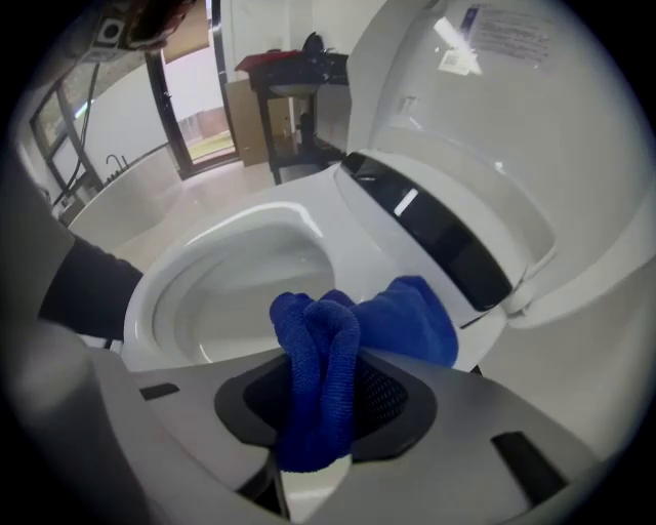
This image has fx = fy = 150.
Input: Using depth, how far is the surface at (223, 201) from the surface at (447, 221)? [metres] Number only.
Output: 2.019
Input: Is the gap between the camera and the surface at (239, 167) smaller than 1 metre?
Output: No
Input: closest to cam between the surface at (333, 326) and the surface at (223, 201)?
Output: surface at (333, 326)
Input: Does the camera see the surface at (409, 136) from a shorter distance than the surface at (419, 225)?
Output: No
Input: What's the range from the camera to the surface at (447, 221)? [metres] Number only.
Output: 0.144
Input: What distance separates the surface at (240, 190) from the camera? [metres] Number only.
Output: 1.595
Input: Please compute the straight-line distance between the surface at (409, 136) and the surface at (419, 225). [metres] Number only.
Output: 0.180
